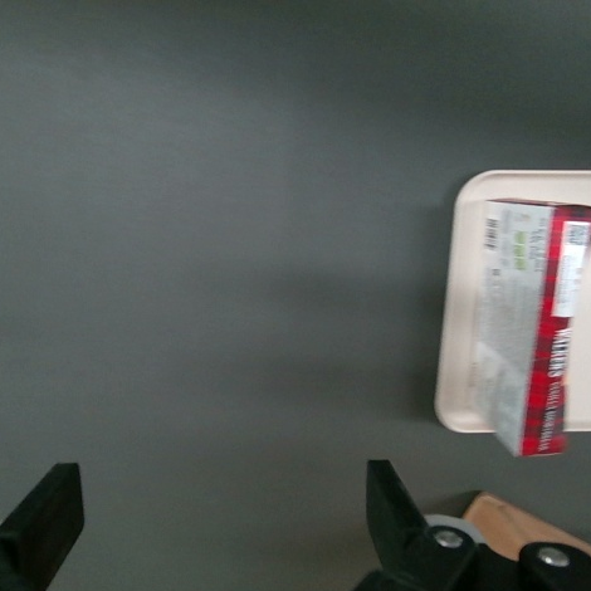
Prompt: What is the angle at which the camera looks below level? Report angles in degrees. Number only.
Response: 76

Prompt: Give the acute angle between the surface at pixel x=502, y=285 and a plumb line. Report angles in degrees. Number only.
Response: 1

